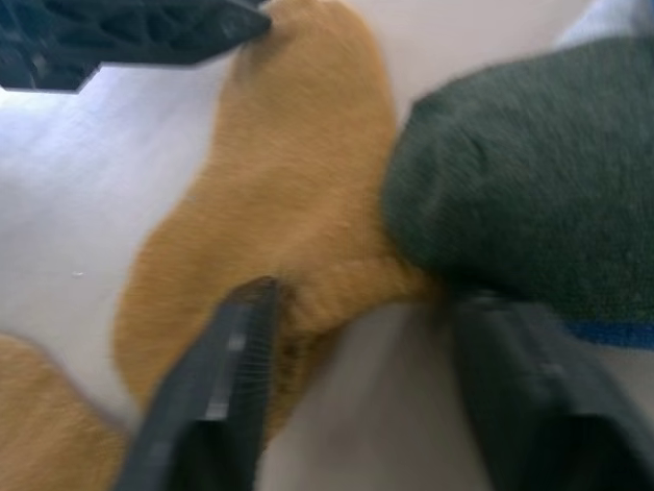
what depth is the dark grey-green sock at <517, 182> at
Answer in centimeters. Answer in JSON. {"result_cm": 7}
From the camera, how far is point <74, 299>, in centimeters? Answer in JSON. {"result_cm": 14}
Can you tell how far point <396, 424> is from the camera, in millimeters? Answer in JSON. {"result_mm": 92}
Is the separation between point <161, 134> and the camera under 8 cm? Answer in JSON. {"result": false}
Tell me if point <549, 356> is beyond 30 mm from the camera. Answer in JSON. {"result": true}
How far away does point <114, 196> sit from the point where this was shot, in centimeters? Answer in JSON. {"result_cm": 17}
